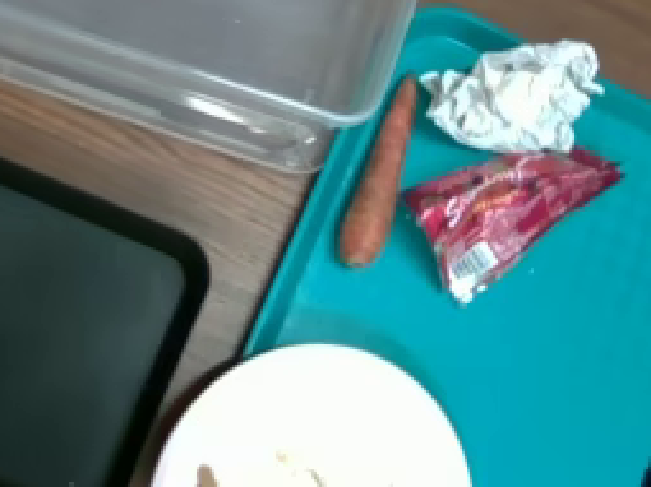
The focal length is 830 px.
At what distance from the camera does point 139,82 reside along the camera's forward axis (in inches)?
18.11

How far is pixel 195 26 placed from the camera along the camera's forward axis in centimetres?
50.1

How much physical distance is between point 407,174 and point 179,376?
0.185 metres

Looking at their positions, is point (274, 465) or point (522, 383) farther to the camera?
point (522, 383)

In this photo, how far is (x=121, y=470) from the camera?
0.459 meters

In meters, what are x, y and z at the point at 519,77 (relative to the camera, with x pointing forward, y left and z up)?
(0.505, -0.115, 0.100)

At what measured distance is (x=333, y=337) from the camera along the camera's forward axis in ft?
1.641

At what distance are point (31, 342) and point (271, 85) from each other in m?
0.209

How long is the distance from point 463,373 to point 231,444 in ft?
0.488

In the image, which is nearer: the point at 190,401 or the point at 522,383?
the point at 190,401

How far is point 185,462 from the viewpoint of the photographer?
0.453 metres

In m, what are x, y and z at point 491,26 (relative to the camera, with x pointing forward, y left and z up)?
(0.537, -0.105, 0.140)

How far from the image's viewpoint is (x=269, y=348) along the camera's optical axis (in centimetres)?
48.8

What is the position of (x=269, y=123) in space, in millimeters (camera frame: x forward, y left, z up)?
(477, 34, 70)

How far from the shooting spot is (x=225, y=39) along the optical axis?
505 mm

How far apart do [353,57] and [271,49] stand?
0.052m

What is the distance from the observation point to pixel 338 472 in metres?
0.481

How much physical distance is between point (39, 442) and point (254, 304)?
0.470 ft

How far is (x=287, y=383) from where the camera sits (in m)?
0.479

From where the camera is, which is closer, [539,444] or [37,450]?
[37,450]

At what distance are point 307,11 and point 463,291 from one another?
7.87 inches
